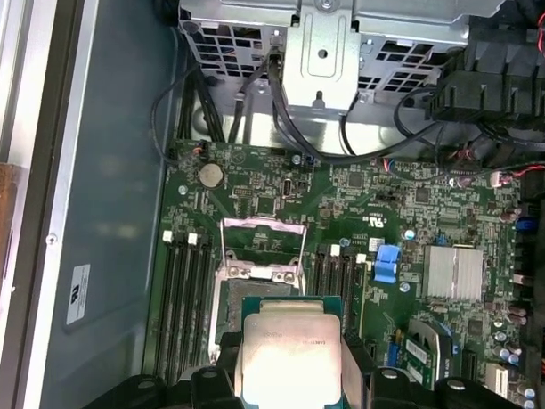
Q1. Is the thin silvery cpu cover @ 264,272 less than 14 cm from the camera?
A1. no

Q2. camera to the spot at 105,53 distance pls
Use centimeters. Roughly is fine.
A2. Somewhere near 18 cm.

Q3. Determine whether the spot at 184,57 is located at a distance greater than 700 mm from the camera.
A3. no

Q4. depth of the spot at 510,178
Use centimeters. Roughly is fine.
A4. The spot at 510,178 sits about 30 cm away.

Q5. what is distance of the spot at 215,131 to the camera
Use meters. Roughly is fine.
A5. Somewhere near 0.32 m.

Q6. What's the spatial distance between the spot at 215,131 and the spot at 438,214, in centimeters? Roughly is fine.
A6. Somewhere around 21 cm.

